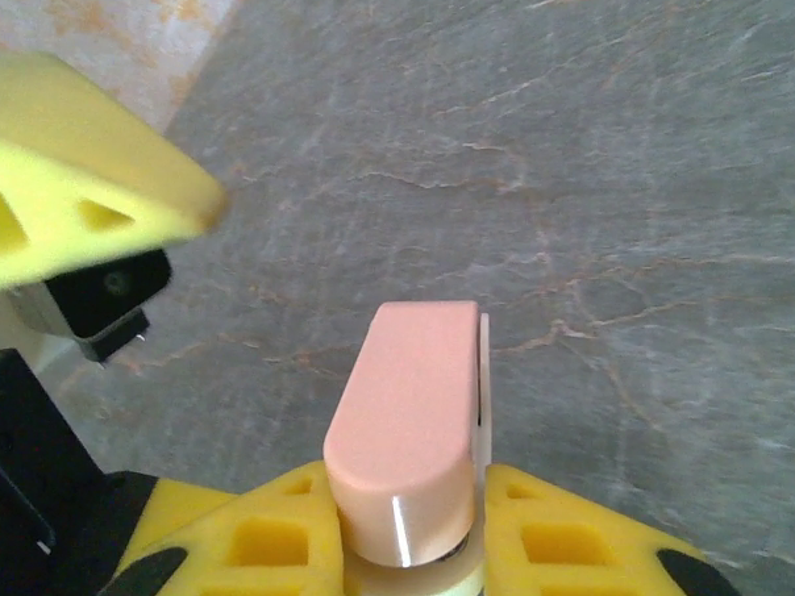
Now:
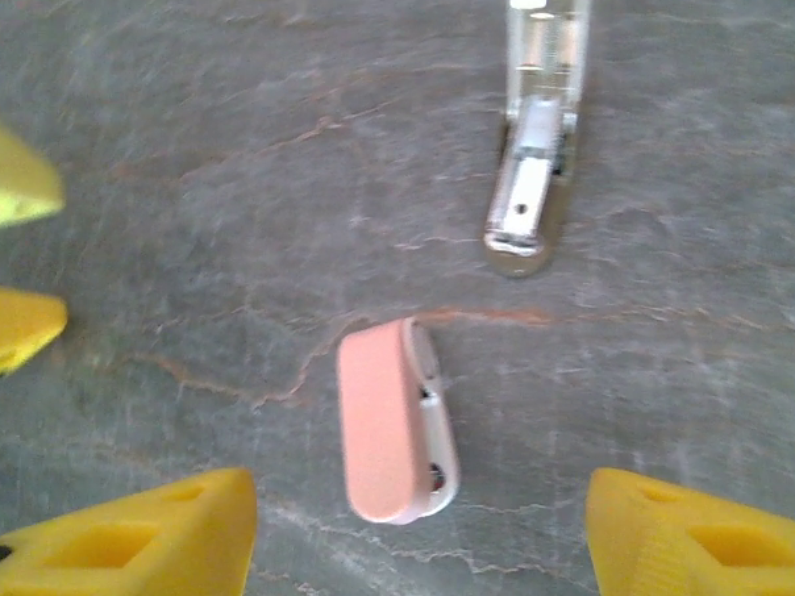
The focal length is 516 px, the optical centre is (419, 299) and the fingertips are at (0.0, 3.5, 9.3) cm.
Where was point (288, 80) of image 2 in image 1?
[509, 264]
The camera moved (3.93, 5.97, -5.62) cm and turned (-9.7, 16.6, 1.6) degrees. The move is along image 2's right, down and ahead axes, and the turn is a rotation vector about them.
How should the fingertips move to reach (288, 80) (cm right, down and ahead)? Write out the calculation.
Match in image 1: (509, 264)
Lens distortion: small
With the camera's turn undone = (509, 264) rotated by (9.7, -16.6, -1.6) degrees = (356, 174)
Parallax in y = 174 − 80 = 94 px
Pixels from centre = 174 − 299 = -125 px
Depth = (focal length × move down − pixels from centre × move ahead) ÷ parallax = (516 × 5.97 − (-125) × (-5.62)) ÷ 94 = (3080.52 − 702.5) ÷ 94 = 2378.02 ÷ 94 = 25.3 cm
Right of the camera = (x − centre x) × depth ÷ focal length = (288 − 419) × 25.3 ÷ 516 = -6.4 cm
Down from the camera = (y − centre y) × depth ÷ focal length = (80 − 299) × 25.3 ÷ 516 = -10.7 cm
From the fingertips = (right, down, depth) − fingertips = (-6.4, -10.7, 25.3) − (0.0, 3.5, 9.3) = (-6.4, -14.2, 16.0) cm
Between the fingers? no
